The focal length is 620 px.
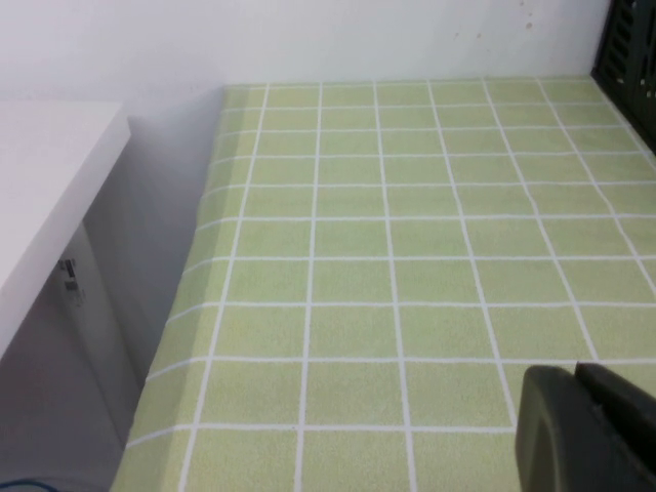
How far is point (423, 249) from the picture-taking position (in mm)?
387

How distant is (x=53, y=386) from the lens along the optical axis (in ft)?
2.544

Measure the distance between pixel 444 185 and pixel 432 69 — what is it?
19.0 cm

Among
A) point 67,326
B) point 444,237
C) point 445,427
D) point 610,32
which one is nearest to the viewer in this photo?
point 445,427

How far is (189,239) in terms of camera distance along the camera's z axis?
70.6 cm

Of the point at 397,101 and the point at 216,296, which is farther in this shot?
the point at 397,101

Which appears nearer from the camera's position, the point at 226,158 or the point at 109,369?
the point at 226,158

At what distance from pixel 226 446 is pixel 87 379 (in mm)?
556

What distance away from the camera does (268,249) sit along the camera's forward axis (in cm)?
38.9

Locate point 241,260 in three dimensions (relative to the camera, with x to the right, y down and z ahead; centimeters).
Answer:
(-5.4, 0.5, 38.0)

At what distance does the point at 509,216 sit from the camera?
41.4cm

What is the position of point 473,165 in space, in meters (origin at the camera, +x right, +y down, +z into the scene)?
(0.107, -0.065, 0.468)

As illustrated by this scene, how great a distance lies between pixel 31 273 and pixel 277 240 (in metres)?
0.159

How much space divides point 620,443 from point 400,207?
1.128 feet

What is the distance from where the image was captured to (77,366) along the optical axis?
751 mm

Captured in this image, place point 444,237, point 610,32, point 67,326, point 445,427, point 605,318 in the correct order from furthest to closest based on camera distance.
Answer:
point 67,326
point 610,32
point 444,237
point 605,318
point 445,427

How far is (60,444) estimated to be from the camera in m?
0.852

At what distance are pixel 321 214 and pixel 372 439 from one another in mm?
181

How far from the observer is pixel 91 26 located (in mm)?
554

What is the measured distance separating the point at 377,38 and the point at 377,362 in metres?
0.360

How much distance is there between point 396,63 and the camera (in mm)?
586

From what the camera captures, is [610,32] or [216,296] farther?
[610,32]

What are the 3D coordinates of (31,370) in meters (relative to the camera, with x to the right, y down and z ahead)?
(-0.359, 0.142, 0.756)
